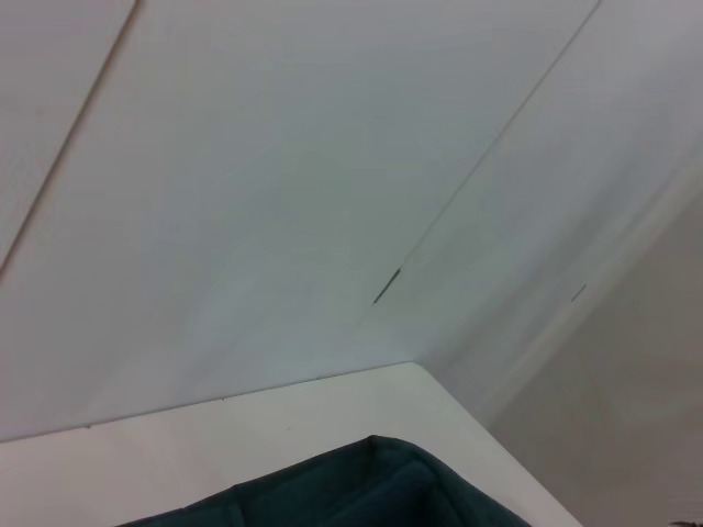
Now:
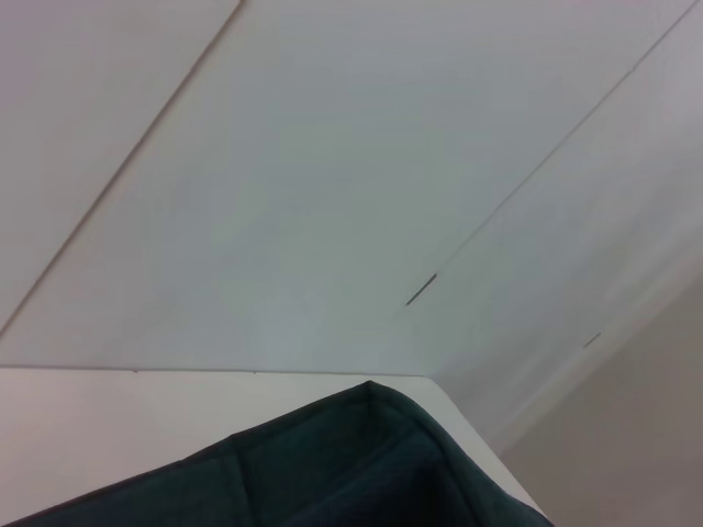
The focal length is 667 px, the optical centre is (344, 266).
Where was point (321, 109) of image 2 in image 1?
[236, 139]
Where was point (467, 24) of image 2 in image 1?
[384, 25]
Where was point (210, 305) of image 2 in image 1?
[156, 348]
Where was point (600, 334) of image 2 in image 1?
[585, 286]
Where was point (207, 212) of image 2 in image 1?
[129, 262]
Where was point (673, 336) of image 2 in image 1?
[660, 276]
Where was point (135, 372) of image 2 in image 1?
[88, 426]
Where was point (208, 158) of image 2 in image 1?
[116, 211]
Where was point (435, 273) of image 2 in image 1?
[399, 268]
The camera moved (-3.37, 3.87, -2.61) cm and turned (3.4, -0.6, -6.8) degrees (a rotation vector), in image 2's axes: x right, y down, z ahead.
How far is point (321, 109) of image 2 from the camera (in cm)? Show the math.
Match in image 1: (236, 139)
Lens distortion: small
Corrected for the turn = (236, 139) rotated by (-3.4, 0.6, 6.8) degrees = (257, 168)
Parallax in x = 257 − 321 = -64 px
Pixels from centre = 257 − 344 = -87 px
Depth = (focal length × move right − pixels from centre × move ahead) ÷ parallax = (667 × (-3.37) − (-87) × (-2.61)) ÷ (-64) = (-2247.79 − 227.07) ÷ (-64) = -2474.86 ÷ (-64) = 38.7 cm
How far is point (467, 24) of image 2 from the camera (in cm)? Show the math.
Match in image 1: (384, 25)
Lens distortion: small
Corrected for the turn = (384, 25) rotated by (-3.4, 0.6, 6.8) degrees = (416, 75)
Parallax in x = 416 − 467 = -51 px
Pixels from centre = 416 − 344 = 72 px
Depth = (focal length × move right − pixels from centre × move ahead) ÷ parallax = (667 × (-3.37) − 72 × (-2.61)) ÷ (-51) = (-2247.79 − (-187.92)) ÷ (-51) = -2059.87 ÷ (-51) = 40.4 cm
